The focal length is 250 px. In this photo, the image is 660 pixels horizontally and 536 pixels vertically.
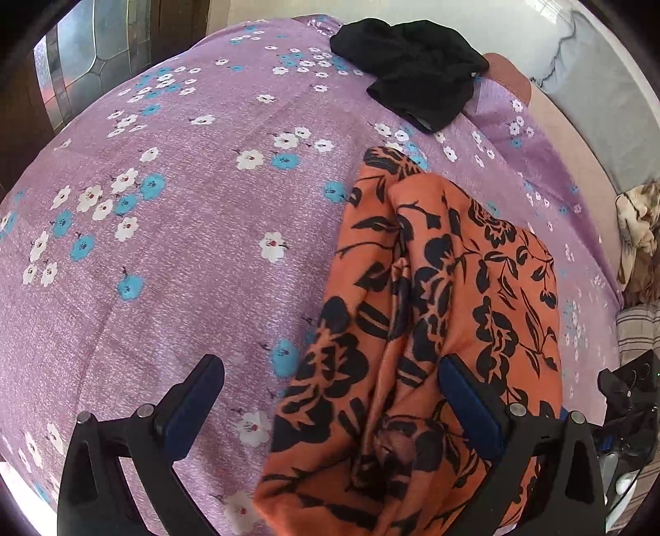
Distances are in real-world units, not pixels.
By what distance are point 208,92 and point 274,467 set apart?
1.085ft

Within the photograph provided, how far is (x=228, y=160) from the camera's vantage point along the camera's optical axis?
16.9 centimetres

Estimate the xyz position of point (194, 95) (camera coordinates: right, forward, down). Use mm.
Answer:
(-147, 195, -207)

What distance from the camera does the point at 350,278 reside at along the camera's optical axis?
0.395ft

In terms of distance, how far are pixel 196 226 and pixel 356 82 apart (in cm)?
31.4

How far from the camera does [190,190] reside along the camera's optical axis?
15.0cm

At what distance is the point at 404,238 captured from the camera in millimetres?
138

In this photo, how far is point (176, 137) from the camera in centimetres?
16.5

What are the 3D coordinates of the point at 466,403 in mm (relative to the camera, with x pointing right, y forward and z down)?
(51, 76, 44)

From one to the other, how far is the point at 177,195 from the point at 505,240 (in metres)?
0.256

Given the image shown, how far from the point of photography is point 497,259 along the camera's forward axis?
168 mm

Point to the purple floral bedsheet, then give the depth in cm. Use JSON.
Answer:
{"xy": [186, 248], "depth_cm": 13.6}

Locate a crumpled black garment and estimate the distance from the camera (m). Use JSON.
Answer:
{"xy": [413, 78], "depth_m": 0.261}

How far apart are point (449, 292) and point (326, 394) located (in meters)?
0.079

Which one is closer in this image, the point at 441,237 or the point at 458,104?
the point at 441,237

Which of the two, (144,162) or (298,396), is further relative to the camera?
(144,162)

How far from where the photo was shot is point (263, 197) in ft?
0.541

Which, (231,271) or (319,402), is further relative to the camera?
(231,271)

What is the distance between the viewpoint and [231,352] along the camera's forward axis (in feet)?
0.403
